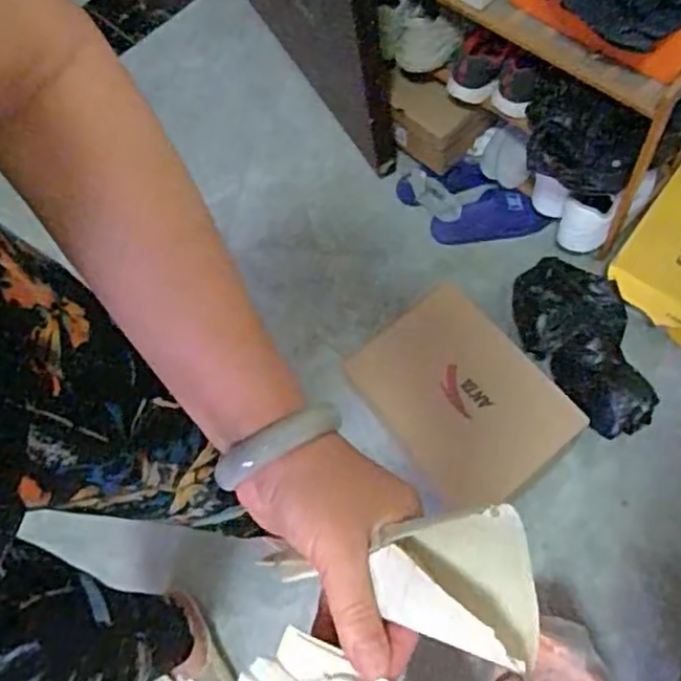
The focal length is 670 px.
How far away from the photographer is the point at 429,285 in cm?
131.6

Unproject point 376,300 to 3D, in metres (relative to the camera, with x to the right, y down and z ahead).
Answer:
(0.075, -0.086, 1.338)

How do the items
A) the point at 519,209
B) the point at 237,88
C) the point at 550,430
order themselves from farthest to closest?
the point at 237,88
the point at 519,209
the point at 550,430

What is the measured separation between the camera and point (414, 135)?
4.347 ft

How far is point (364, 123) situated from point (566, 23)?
0.509m

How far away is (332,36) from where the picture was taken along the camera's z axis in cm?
133.0

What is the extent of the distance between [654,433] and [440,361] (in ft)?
1.286

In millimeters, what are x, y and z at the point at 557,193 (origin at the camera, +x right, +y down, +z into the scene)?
(418, -284, 1234)

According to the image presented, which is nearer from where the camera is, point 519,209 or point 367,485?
point 367,485

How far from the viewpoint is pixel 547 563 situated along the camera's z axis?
1133 millimetres

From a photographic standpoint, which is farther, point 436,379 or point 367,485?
point 436,379

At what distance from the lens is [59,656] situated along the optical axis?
0.624m

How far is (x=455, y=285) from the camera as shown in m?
1.298

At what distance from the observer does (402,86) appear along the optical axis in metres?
1.287

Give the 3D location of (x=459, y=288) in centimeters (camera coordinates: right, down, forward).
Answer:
(23.4, -10.6, 129.0)

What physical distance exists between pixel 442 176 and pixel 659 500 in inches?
28.36

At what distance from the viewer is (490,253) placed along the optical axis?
1.310 m

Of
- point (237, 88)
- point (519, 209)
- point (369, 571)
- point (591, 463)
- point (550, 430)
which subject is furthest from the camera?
point (237, 88)

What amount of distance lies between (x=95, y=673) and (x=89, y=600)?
6.4cm

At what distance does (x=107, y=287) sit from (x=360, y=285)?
3.395 feet

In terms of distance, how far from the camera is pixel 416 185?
1.369 metres

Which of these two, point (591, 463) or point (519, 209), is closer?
point (591, 463)

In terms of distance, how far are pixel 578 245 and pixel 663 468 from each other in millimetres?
421
